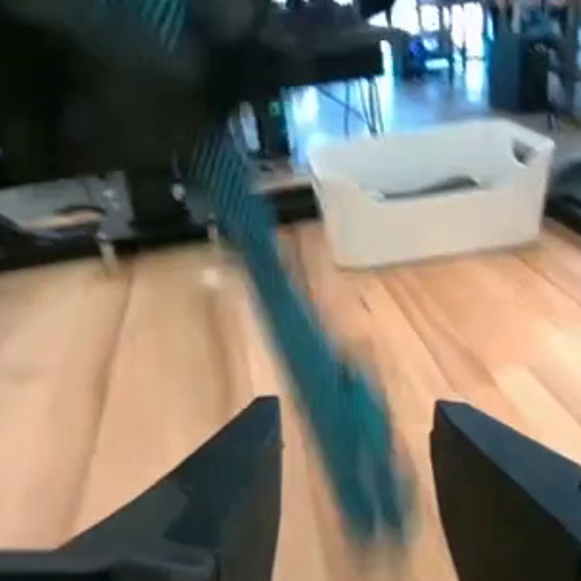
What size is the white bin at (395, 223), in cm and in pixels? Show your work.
Real size ≈ 18.6 cm
Opposite edges: (320, 209), (548, 175)
Size in the image = √((548 − 320)² + (209 − 175)²) = 231 px
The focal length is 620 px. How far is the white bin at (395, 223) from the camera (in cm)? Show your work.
Depth = focal length × real size ÷ size in the image = 620 × 18.6 ÷ 231 = 49.9 cm
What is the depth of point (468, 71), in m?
4.568
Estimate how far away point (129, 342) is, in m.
0.459
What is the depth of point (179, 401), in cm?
38.3
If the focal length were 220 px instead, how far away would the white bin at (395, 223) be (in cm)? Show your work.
Depth = focal length × real size ÷ size in the image = 220 × 18.6 ÷ 231 = 17.7 cm
